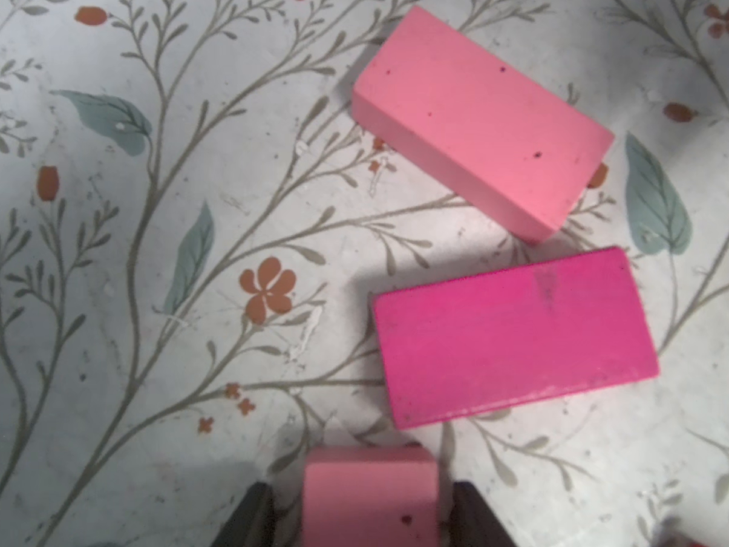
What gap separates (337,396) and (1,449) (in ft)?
0.272

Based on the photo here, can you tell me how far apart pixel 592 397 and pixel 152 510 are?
0.110 metres

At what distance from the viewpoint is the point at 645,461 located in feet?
0.328

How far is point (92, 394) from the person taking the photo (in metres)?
0.100

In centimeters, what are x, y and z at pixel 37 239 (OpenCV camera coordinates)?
(-8.8, -0.8, 10.7)

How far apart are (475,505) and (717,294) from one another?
0.083 m

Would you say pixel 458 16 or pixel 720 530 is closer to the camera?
pixel 720 530

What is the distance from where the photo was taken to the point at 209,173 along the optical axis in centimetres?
11.1

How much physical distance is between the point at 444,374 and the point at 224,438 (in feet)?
0.182

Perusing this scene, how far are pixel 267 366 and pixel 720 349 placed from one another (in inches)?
4.53

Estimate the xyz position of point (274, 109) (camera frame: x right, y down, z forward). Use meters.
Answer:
(-0.026, -0.044, 0.115)

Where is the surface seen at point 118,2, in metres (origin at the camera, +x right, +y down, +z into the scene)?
(-0.074, -0.076, 0.120)

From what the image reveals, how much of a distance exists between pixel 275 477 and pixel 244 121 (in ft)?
0.291

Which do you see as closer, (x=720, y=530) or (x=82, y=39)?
(x=720, y=530)

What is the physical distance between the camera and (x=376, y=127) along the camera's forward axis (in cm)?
10.8

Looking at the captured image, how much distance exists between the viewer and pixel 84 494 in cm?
9.6

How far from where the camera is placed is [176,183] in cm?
11.1

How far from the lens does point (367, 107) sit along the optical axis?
10.3 centimetres

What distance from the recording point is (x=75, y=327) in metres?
0.103

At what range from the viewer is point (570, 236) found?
0.360 ft
